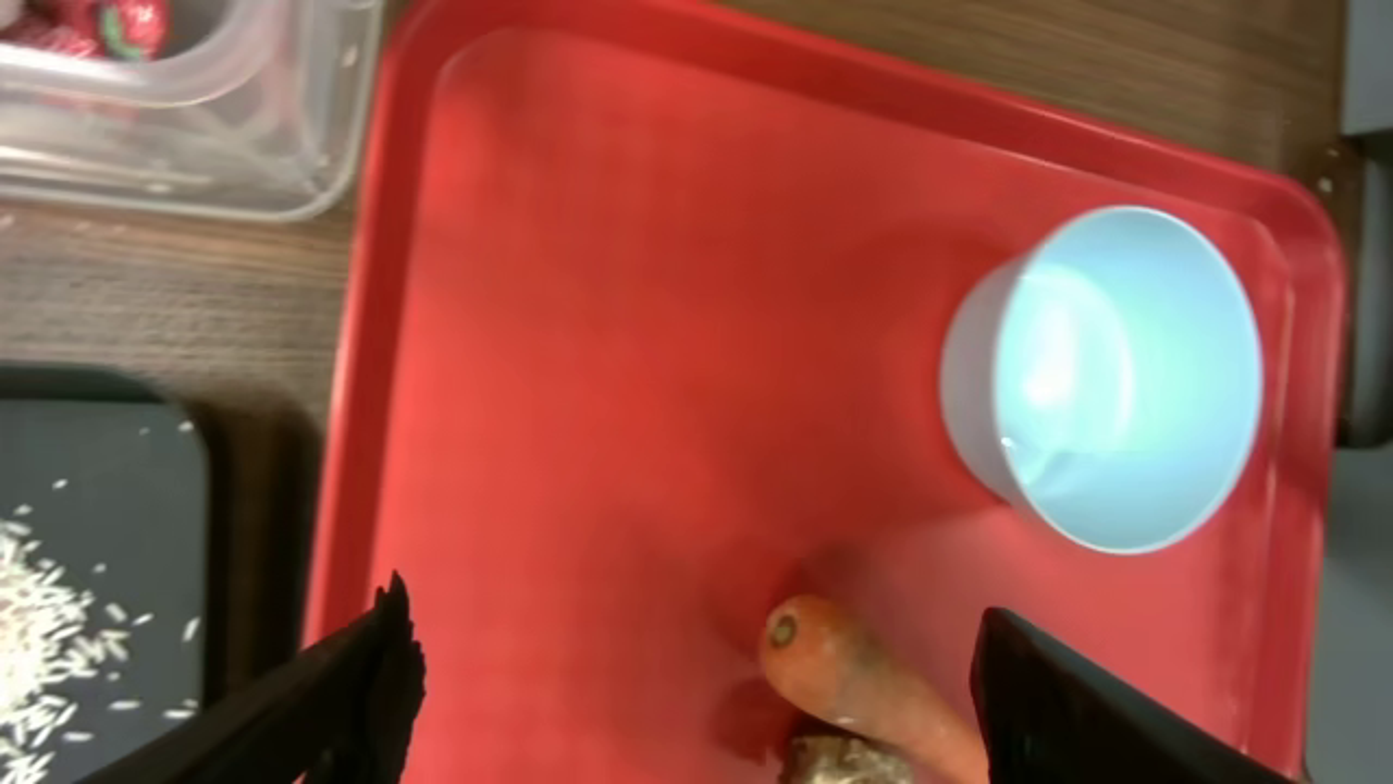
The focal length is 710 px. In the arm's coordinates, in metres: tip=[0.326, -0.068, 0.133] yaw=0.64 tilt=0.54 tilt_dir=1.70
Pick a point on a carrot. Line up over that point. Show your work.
Carrot: at (830, 665)
Spot straight below the gripper: (570, 500)
Gap right in the image ≈ 0.080 m
Gap up in the image ≈ -0.051 m
Image right, in the arm's axes = (cos(yaw), sin(yaw)) = (cos(0.64), sin(0.64)) = (0.802, 0.597)
Image up, in the arm's axes = (-sin(yaw), cos(yaw)) = (-0.597, 0.802)
Move = gap right * image right + gap up * image up = 0.080 * (0.802, 0.597) + (-0.051) * (-0.597, 0.802) = (0.095, 0.007) m
Goal = tip + move = (0.326, -0.068) + (0.095, 0.007) = (0.421, -0.061) m
Distance to move = sqrt(0.095^2 + 0.007^2) = 0.095 m
Lined up before moving (within 0.02 m)? 0.095 >= 0.02, so no
